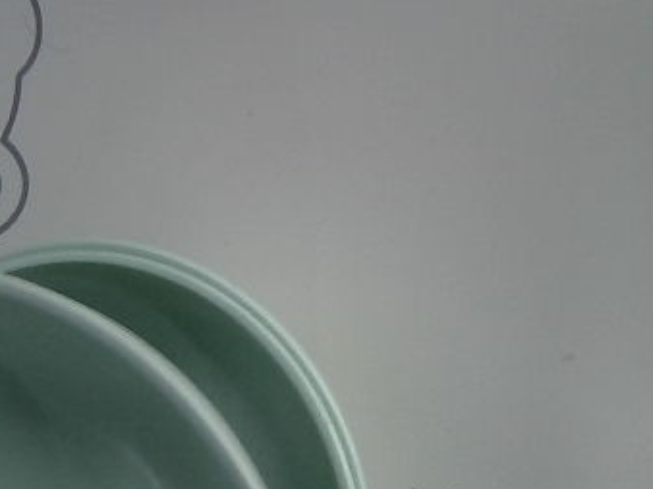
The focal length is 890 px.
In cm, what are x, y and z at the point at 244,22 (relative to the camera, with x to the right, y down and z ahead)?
(-2.4, -6.6, 26.1)

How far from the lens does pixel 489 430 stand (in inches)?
9.97

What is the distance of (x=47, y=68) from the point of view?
0.889 feet

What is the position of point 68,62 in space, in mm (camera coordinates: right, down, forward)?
(-81, -57, 270)

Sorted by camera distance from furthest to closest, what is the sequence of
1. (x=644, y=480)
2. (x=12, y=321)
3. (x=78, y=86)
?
1. (x=78, y=86)
2. (x=644, y=480)
3. (x=12, y=321)

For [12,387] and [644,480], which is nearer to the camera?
[12,387]

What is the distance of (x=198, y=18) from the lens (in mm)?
263

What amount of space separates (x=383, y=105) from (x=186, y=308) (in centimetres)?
8.2

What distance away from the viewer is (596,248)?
0.248m

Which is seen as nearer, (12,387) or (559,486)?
(12,387)

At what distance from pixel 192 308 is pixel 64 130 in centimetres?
6.9

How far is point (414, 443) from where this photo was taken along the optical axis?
256mm

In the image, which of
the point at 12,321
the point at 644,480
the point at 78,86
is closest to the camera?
the point at 12,321

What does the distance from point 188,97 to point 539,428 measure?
135mm

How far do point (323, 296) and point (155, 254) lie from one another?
0.052 meters

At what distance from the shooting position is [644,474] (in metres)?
0.248

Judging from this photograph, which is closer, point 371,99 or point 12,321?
point 12,321

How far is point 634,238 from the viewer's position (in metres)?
0.247

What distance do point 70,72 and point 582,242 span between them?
15.8cm

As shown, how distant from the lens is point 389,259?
256mm

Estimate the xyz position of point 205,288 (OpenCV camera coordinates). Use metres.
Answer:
(-0.035, 0.013, 0.261)

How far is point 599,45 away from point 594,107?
0.66 inches

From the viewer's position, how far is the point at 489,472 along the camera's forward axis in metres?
0.254
